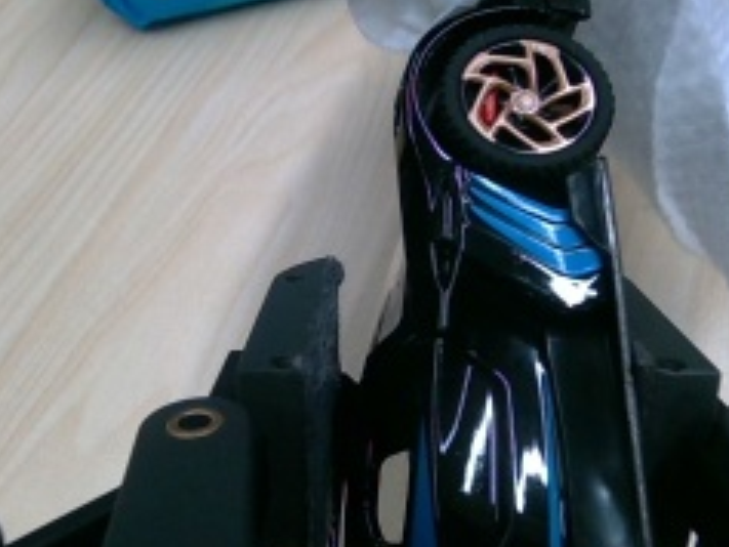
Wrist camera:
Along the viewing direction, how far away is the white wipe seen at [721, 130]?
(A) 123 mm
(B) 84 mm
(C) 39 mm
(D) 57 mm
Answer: A
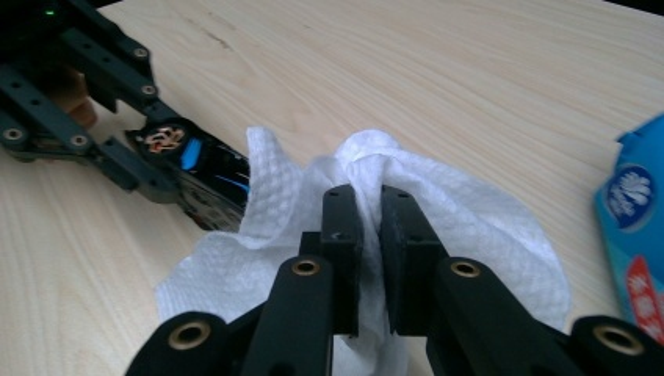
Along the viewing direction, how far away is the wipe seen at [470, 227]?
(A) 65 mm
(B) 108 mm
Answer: B
